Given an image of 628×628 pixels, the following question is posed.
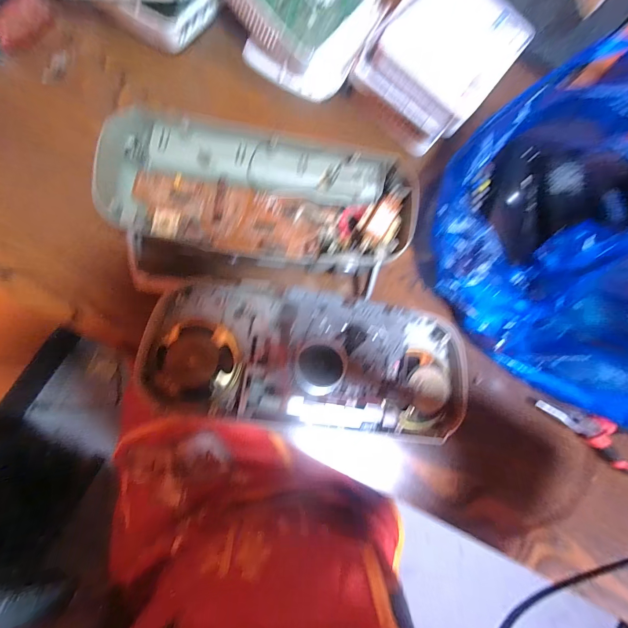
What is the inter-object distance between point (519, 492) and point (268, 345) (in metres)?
0.300

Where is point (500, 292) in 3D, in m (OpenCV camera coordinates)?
(0.196, -0.023, 0.317)

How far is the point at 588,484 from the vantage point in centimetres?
31.5

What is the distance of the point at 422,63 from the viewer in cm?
35.9

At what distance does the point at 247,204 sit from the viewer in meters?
0.296

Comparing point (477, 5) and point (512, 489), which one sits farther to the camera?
point (477, 5)

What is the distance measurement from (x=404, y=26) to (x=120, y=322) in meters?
0.458

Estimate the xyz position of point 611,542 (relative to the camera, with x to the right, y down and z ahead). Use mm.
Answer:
(299, 229, 302)

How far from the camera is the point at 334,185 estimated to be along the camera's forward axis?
0.303m

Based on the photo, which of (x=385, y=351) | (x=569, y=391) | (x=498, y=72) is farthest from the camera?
(x=498, y=72)

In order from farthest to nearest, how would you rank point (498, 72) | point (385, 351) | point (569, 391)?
point (498, 72) > point (569, 391) > point (385, 351)

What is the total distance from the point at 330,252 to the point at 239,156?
127 mm

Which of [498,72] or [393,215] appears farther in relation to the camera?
[498,72]

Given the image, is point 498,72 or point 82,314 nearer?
point 82,314

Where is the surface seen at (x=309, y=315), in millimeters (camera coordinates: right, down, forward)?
(-4, 2, 252)

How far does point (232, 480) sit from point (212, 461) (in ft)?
0.139

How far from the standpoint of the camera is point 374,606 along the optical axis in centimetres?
20.3

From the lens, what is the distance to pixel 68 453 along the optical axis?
84.1 centimetres

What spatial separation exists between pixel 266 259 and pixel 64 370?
0.924m

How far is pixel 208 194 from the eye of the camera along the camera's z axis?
29.2cm

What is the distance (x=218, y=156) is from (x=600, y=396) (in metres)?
0.419

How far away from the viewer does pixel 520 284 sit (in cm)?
32.6

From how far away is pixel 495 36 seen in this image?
34.8 centimetres
